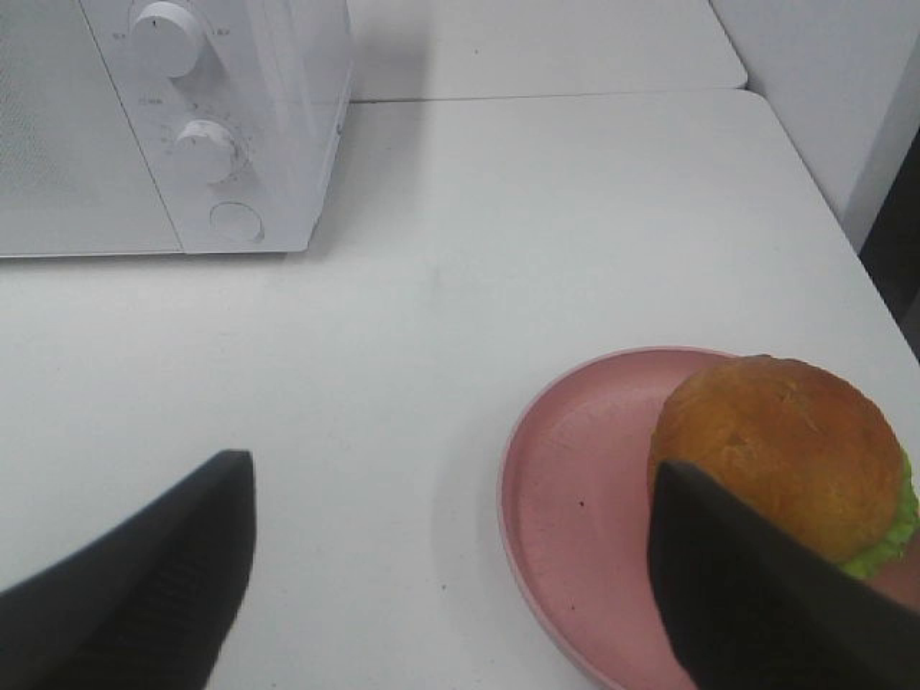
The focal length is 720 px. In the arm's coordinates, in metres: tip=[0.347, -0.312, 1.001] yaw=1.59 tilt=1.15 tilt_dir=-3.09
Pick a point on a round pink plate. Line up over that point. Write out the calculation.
Round pink plate: pixel (575, 505)
Going straight down, the gripper lands: below the picture
Gap right in the picture ≈ 0.056 m
Gap up in the picture ≈ 0.142 m
Picture right, in the arm's axes = (cos(yaw), sin(yaw)) = (cos(1.59), sin(1.59)) = (-0.019, 1.000)
Picture up, in the arm's axes = (-sin(yaw), cos(yaw)) = (-1.000, -0.019)
Move = gap right × picture right + gap up × picture up = 0.056 × (-0.019, 1.000) + 0.142 × (-1.000, -0.019) = (-0.143, 0.053) m
Target = tip + move = (0.347, -0.312) + (-0.143, 0.053) = (0.204, -0.259) m
Length of the move = √((-0.143)² + 0.053²) = 0.153 m
Lined up to begin with (within 0.02 m)? 0.153 ≥ 0.02, so no
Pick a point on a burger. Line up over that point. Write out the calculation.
Burger: pixel (787, 452)
Going straight down, the gripper lands: below the picture
Gap right in the picture ≈ 0.128 m
Gap up in the picture ≈ 0.106 m
Picture right, in the arm's axes = (cos(yaw), sin(yaw)) = (cos(1.59), sin(1.59)) = (-0.019, 1.000)
Picture up, in the arm's axes = (-sin(yaw), cos(yaw)) = (-1.000, -0.019)
Move = gap right × picture right + gap up × picture up = 0.128 × (-0.019, 1.000) + 0.106 × (-1.000, -0.019) = (-0.108, 0.126) m
Target = tip + move = (0.347, -0.312) + (-0.108, 0.126) = (0.239, -0.186) m
Length of the move = √((-0.108)² + 0.126²) = 0.166 m
Lined up to begin with (within 0.02 m)? 0.166 ≥ 0.02, so no
